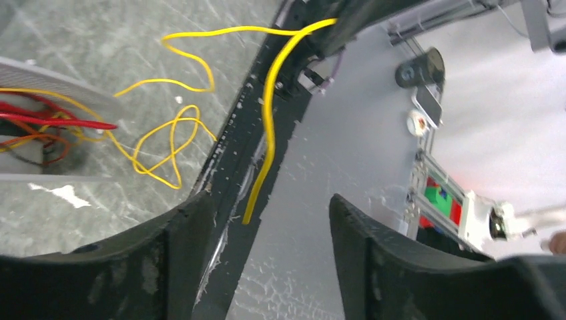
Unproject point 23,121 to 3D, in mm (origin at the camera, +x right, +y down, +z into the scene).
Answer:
(-181, -28, 199)

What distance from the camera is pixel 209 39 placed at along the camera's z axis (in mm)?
436

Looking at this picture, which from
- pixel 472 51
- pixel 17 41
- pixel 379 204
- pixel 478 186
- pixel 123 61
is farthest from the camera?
pixel 478 186

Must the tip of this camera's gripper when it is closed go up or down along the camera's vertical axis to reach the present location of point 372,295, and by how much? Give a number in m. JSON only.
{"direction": "down", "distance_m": 0.019}

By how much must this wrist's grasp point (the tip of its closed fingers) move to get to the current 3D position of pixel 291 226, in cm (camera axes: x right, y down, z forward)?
(2.2, 9.5, 35.2)

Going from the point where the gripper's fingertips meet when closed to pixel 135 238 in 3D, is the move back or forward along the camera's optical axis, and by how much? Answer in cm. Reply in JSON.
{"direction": "back", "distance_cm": 6.5}

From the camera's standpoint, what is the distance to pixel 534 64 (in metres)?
0.955

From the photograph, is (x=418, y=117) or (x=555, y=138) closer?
(x=418, y=117)

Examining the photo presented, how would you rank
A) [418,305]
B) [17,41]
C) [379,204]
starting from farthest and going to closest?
[379,204] → [17,41] → [418,305]

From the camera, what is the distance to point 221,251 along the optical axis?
42.0 cm

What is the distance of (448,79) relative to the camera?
1.116 m

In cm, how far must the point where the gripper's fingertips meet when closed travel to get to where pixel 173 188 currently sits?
28.1

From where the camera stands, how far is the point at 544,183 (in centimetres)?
165.6

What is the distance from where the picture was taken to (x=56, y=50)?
323 millimetres

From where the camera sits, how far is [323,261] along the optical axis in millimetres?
543

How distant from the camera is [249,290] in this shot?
44.5cm

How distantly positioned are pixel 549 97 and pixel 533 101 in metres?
0.046

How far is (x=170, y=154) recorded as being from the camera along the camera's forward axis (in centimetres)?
39.1

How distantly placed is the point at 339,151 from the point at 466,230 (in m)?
0.537

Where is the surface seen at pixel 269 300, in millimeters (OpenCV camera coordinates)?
(-21, 225, 466)

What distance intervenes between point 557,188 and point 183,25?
2197 millimetres

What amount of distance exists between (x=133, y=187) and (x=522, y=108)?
1445 millimetres

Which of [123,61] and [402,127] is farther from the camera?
[402,127]

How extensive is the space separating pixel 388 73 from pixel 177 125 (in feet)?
1.783

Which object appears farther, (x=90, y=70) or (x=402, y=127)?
(x=402, y=127)

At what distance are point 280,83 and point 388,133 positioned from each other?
1.103 feet

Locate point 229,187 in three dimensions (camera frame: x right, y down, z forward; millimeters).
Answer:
(-80, 38, 440)
